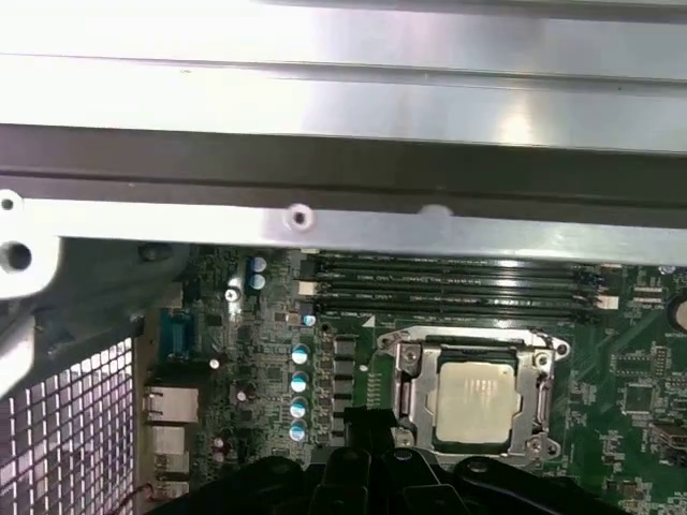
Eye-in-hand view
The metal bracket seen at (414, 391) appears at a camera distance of 0.224 meters.
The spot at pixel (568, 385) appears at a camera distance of 0.231 meters.
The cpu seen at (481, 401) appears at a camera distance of 0.223 meters.
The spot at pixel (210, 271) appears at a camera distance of 0.226 meters.
